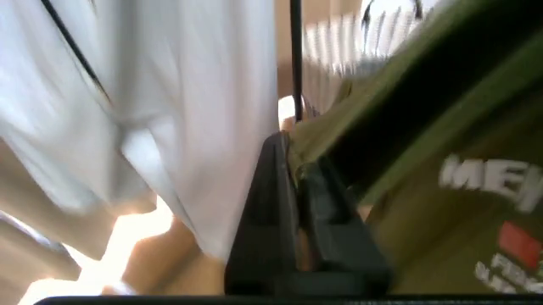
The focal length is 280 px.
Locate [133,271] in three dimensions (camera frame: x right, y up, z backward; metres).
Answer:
(-0.368, -0.335, -0.752)

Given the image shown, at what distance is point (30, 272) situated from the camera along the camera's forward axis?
0.628m

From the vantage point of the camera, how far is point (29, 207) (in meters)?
0.552

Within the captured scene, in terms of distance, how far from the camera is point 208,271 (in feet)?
2.404

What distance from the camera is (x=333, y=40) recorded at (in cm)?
72.3

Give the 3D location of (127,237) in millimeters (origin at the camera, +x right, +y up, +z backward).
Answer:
(-408, -257, -800)

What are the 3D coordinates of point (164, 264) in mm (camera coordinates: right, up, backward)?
(-285, -318, -757)

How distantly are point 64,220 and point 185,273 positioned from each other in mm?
317

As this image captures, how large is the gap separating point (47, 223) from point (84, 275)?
22.7 centimetres

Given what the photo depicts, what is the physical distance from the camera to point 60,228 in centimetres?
62.4

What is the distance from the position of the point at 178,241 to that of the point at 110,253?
7.39 inches

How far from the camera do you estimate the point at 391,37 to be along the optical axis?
2.428 ft

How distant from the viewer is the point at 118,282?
0.739 meters

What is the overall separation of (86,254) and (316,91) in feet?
2.323

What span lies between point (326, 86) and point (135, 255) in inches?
27.27

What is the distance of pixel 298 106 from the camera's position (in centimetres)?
62.8

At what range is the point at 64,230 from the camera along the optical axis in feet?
2.079
